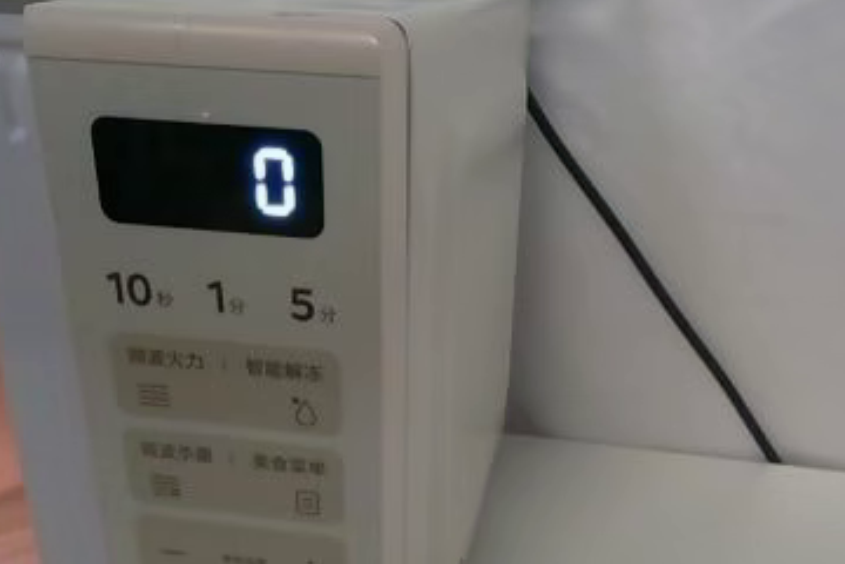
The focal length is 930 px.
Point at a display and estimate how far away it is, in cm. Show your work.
Position in the image: (167, 175)
Edges: (96, 169), (323, 185)
Apparent size = √((323 − 96)² + (185 − 169)²) = 228 px
Real size ≈ 5.3 cm
Depth = focal length × real size / apparent size = 930 × 5.3 / 228 = 21.6 cm
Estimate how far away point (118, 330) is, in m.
0.225
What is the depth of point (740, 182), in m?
0.479
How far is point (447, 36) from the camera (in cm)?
24.1
